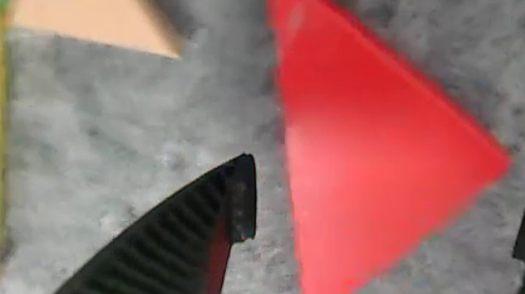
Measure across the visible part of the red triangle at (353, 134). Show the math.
Real size: about 4.1 cm
Edges: (286, 142), (475, 121)
Size in pixels = sqrt((475 - 286)^2 + (142 - 121)^2) = 190 px
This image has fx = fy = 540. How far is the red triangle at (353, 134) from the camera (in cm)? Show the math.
Depth = focal length * real size / size in pixels = 540 * 4.1 / 190 = 11.7 cm
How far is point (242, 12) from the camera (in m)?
0.117
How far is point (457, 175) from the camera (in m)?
0.118
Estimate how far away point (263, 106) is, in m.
0.126
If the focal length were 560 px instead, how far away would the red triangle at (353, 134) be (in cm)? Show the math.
Depth = focal length * real size / size in pixels = 560 * 4.1 / 190 = 12.1 cm
